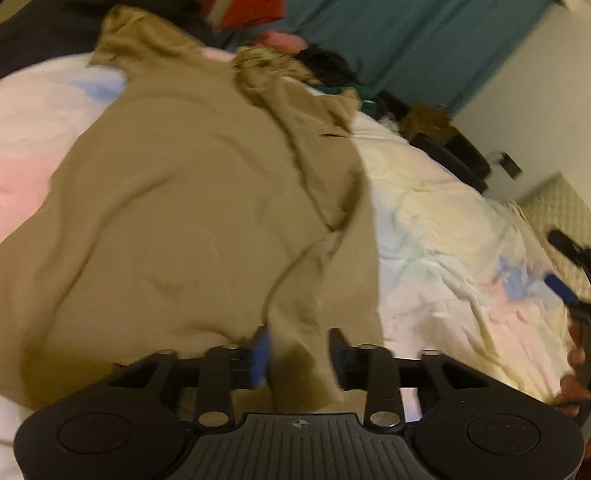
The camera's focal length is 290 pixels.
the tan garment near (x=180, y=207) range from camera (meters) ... 0.224
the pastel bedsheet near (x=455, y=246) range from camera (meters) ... 0.528
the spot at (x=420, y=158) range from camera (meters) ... 0.725
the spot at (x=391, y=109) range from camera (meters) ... 1.738
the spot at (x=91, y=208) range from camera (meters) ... 0.174
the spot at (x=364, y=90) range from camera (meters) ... 1.301
